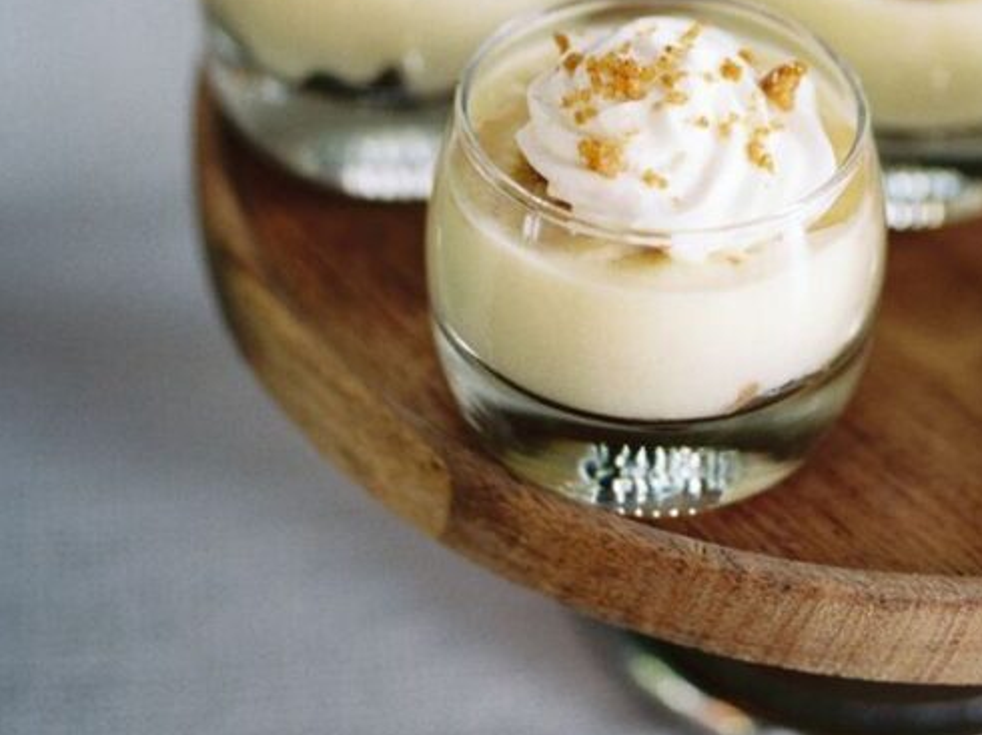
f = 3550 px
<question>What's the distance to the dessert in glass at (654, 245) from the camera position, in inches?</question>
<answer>19.6</answer>
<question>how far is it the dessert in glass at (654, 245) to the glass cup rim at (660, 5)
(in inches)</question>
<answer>2.3</answer>
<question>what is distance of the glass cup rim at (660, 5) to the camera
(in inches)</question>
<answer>21.4</answer>
